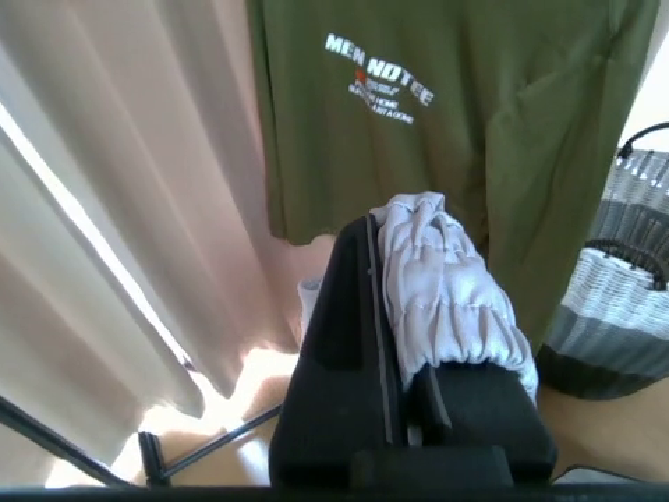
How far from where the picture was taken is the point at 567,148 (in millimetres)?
394

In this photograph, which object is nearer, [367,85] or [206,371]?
[367,85]

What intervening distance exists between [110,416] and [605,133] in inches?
40.14

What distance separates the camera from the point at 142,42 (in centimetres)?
51.9

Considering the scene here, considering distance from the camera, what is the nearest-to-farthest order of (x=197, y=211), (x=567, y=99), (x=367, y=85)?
(x=567, y=99)
(x=367, y=85)
(x=197, y=211)

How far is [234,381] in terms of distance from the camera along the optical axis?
1093mm

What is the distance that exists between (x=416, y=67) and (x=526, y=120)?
0.401ft

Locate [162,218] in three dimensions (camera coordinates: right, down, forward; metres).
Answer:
(-0.268, -0.051, 0.710)

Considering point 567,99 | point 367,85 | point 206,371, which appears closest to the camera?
point 567,99

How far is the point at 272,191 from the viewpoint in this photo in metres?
0.762

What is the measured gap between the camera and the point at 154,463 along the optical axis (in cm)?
104.6

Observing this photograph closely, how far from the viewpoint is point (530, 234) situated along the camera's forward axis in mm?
486

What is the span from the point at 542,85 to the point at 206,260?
0.623m

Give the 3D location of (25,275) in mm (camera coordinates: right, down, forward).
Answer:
(-451, 36, 669)

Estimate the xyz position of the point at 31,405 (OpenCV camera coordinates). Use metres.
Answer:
(-0.516, 0.262, 0.779)

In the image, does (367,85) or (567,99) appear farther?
(367,85)

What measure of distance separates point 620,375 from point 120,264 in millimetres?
948

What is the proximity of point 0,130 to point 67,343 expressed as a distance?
435 millimetres

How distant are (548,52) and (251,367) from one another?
38.20 inches

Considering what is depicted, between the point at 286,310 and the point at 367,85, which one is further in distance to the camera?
the point at 286,310

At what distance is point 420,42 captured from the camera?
424mm

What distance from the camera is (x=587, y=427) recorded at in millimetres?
977

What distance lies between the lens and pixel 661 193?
90.2 centimetres
